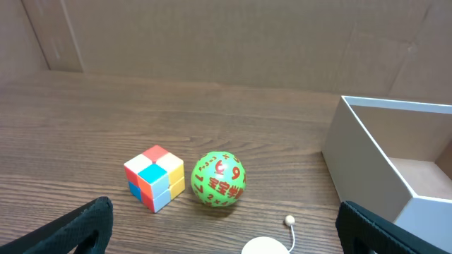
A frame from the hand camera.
Give me the fingertip distance to the multicoloured cube at x=154, y=169. 18.4 centimeters
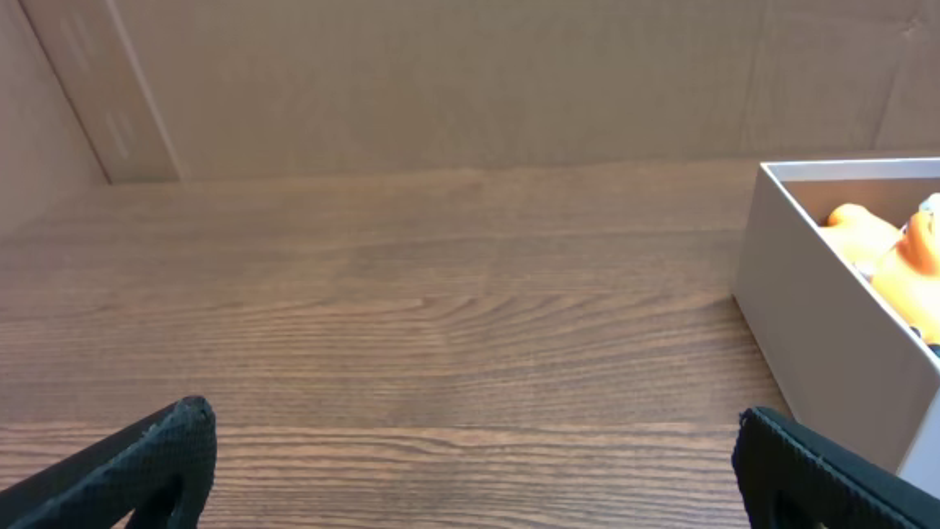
Give me the fingertip distance to the orange toy at x=911, y=270. 29.7 centimeters
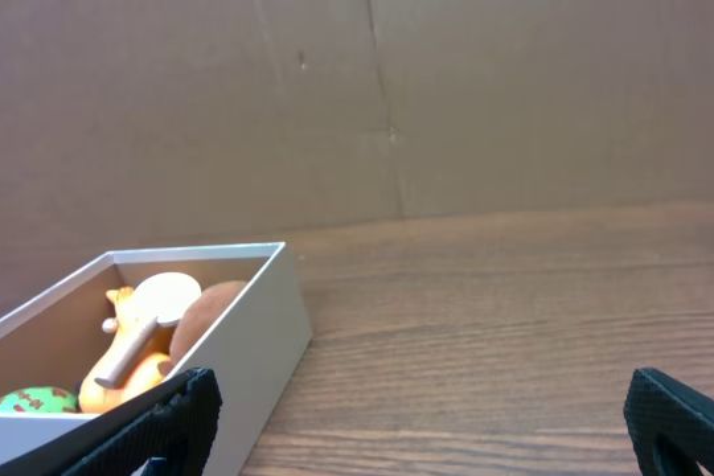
Give me the fingertip distance to the orange toy at x=105, y=394. 31.7 centimeters
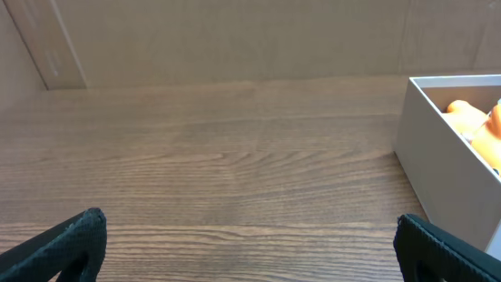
Give me the fingertip distance to the orange toy at x=489, y=131. 29.9 centimeters
